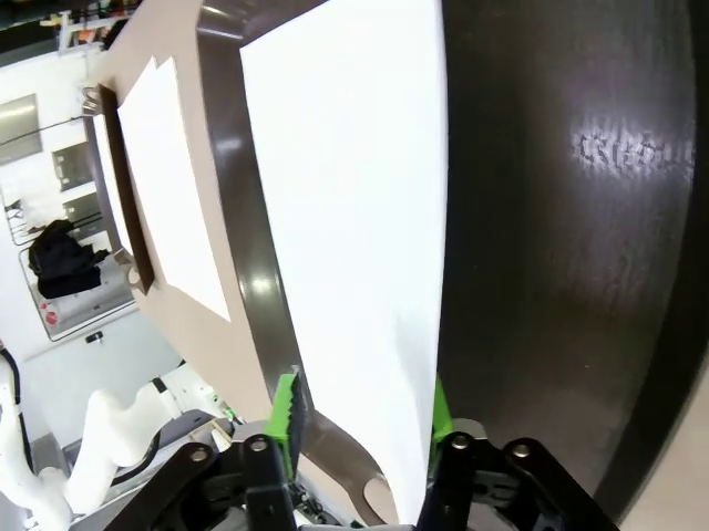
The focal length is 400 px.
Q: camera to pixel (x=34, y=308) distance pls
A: ~3.289m
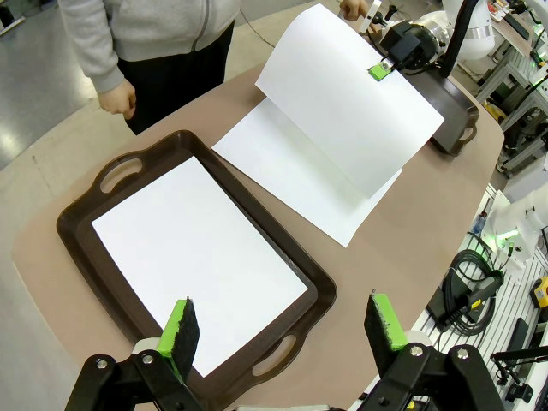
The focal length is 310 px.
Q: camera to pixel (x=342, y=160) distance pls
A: ~0.512m
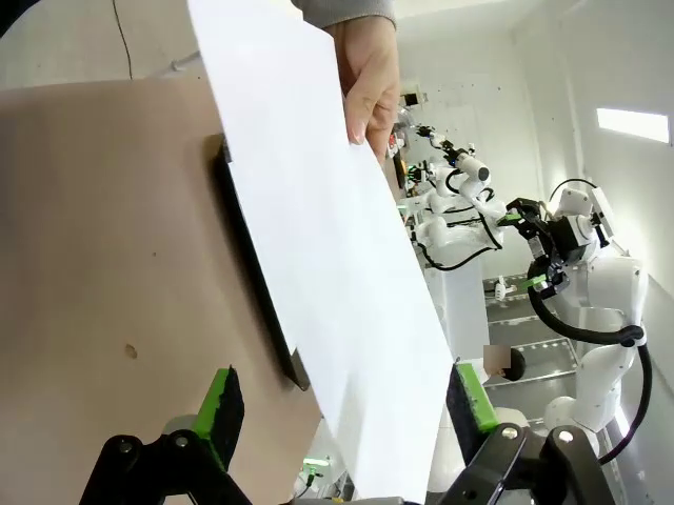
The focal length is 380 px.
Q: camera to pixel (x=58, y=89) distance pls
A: ~0.235m
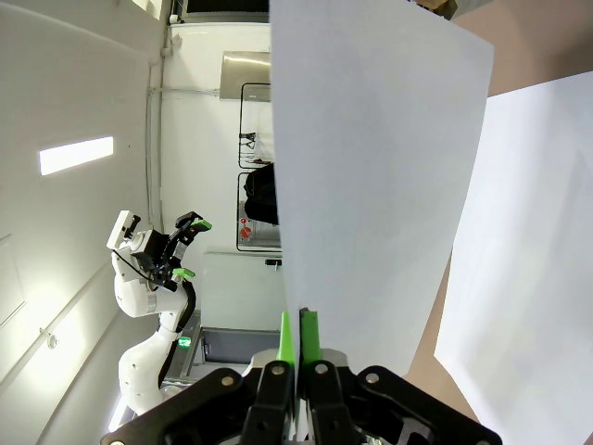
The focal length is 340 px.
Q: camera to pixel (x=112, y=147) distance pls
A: ~2.898m
